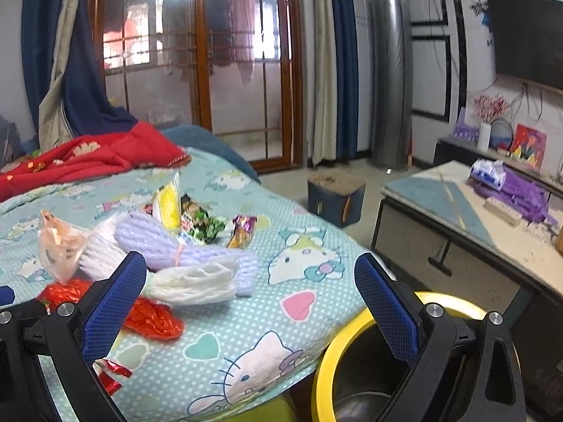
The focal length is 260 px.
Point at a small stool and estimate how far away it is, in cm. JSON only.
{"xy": [336, 199], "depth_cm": 126.0}
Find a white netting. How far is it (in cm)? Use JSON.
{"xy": [194, 282], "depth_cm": 17.2}
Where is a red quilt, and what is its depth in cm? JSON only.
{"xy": [65, 165], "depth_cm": 57.8}
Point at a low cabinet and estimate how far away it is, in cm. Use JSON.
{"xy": [461, 228], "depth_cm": 52.7}
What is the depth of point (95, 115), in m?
1.345
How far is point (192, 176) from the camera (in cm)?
56.8
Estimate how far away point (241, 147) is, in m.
2.188
